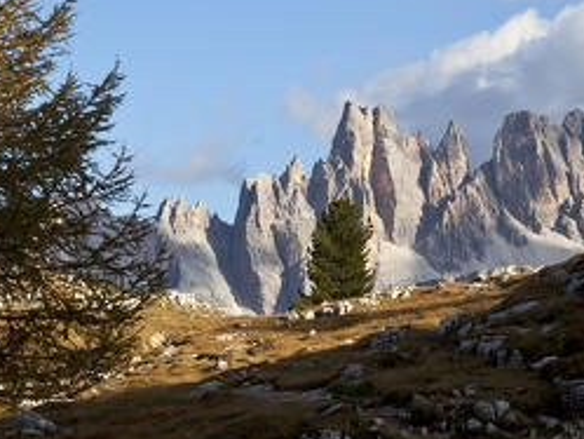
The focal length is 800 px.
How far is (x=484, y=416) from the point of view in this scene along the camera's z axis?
1909 centimetres

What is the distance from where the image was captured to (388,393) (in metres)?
22.6

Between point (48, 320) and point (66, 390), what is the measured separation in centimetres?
145

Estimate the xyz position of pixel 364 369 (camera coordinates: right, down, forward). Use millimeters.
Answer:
(2282, 4924, 27788)

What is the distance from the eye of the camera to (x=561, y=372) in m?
22.2

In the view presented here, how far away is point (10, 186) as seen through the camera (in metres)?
14.9

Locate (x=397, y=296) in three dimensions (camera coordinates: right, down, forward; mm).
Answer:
(6563, 4866, 53794)

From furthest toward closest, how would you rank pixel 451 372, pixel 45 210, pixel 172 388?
1. pixel 172 388
2. pixel 451 372
3. pixel 45 210

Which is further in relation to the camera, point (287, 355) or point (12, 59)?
point (287, 355)

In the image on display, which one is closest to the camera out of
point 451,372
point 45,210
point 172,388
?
point 45,210

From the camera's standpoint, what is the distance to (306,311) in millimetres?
52889

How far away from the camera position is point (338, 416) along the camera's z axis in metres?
19.0

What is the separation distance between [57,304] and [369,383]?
11142 mm

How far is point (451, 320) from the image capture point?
110 ft

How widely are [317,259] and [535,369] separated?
3552 cm

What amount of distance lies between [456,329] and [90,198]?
766 inches

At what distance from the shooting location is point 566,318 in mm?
27914

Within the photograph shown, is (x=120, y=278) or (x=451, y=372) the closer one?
(x=120, y=278)

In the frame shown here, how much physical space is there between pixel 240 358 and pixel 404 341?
9.03 meters

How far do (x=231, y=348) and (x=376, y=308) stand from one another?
11.1 metres

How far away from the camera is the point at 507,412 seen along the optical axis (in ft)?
62.9

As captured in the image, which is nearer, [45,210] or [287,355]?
[45,210]

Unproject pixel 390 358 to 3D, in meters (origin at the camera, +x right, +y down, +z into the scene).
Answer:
(3.25, 4.69, 28.87)
